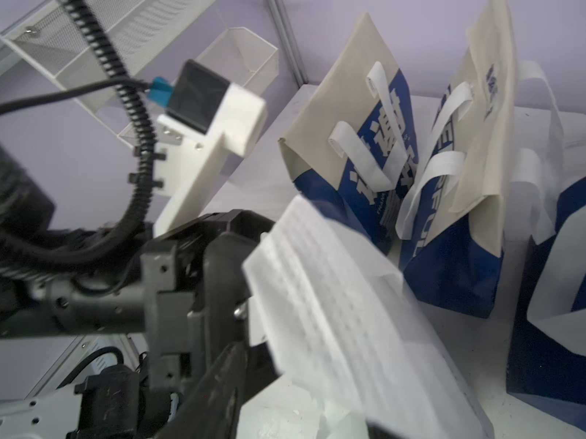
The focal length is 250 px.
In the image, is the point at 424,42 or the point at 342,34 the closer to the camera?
the point at 424,42

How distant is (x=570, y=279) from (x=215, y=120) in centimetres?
30.8

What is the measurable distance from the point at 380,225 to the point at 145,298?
0.30 m

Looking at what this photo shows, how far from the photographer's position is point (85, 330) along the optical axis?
132mm

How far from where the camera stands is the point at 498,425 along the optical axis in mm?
269

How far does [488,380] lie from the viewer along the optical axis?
0.942 feet

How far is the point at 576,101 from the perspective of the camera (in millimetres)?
390

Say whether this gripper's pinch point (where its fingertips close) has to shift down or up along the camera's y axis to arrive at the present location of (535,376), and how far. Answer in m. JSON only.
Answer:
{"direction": "down", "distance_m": 0.083}

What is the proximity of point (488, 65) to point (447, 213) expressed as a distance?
0.387 feet

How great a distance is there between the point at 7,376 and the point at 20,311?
0.63 m

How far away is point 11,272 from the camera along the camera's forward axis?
10.5 centimetres

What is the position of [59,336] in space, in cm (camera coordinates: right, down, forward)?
(-12.3, 5.7, 13.4)

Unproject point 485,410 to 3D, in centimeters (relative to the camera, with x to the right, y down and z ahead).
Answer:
(21.9, 20.2, 27.7)

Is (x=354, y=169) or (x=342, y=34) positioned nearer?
(x=354, y=169)

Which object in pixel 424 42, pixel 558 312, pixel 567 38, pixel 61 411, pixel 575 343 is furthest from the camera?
pixel 424 42

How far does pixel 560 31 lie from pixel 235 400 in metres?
0.58

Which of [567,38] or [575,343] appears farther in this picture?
[567,38]

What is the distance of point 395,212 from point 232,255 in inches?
12.58

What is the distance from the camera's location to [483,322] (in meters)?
0.31

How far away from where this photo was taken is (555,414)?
0.24 m

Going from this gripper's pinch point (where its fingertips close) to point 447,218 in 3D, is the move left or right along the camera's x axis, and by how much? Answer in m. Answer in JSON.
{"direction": "right", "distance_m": 0.109}

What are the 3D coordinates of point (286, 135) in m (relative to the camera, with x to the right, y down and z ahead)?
(-0.005, -0.075, 0.234)

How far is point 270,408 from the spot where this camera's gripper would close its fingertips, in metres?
0.34

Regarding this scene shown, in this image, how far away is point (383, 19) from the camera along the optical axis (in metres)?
0.49

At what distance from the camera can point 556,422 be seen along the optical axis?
253 millimetres

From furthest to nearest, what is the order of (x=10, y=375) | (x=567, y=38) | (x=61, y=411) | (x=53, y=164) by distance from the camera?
(x=10, y=375), (x=53, y=164), (x=567, y=38), (x=61, y=411)

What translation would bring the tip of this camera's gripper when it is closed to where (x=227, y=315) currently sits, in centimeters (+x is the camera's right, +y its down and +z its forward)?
(-2.9, -1.3, 0.4)
